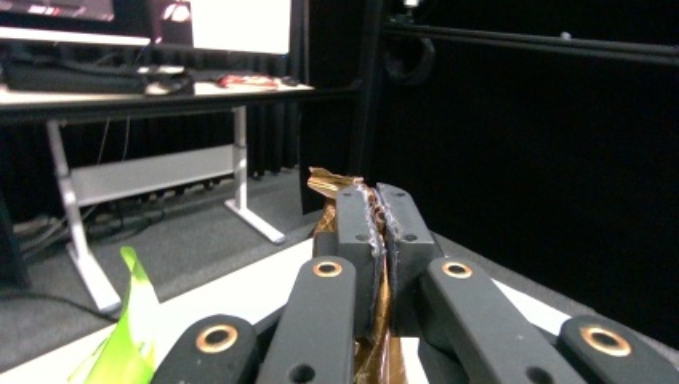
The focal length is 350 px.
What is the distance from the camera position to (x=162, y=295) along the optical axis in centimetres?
133.6

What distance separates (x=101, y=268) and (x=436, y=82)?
155.9cm

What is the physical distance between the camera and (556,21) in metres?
1.060

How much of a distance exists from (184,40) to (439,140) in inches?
43.56

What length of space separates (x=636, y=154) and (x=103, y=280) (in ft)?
5.989

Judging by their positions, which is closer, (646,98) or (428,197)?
(646,98)

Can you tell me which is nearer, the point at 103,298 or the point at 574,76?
the point at 574,76

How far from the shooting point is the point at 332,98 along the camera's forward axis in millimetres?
1394

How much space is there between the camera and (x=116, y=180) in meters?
1.457

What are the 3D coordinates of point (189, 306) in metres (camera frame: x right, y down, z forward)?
(-0.177, 0.135, 0.410)

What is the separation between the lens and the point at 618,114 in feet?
3.206

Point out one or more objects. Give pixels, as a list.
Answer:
- bright green wrapper (127, 336)

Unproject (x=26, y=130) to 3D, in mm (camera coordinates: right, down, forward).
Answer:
(-1318, -261, 1452)

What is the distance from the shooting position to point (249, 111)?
2.161 meters

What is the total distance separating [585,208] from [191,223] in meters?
1.714

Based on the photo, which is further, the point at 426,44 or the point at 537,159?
the point at 426,44

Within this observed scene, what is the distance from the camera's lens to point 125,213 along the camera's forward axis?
5.912 feet

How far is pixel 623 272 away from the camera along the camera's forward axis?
1.062 metres
